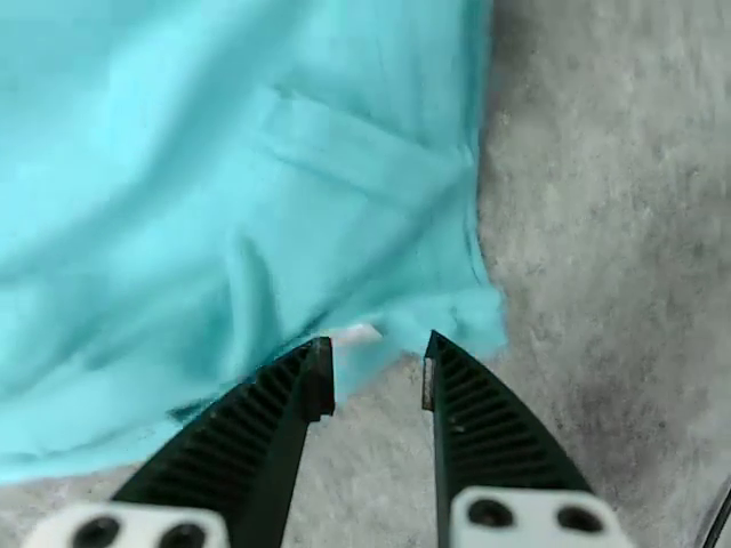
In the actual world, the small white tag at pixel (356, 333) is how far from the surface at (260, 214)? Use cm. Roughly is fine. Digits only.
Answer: 6
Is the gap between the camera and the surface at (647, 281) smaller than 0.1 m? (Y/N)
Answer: N.
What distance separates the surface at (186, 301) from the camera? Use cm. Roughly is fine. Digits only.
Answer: 19
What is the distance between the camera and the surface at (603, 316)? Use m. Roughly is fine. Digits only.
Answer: 0.20
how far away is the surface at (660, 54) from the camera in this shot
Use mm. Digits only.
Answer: 189
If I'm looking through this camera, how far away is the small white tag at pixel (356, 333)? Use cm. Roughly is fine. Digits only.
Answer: 19
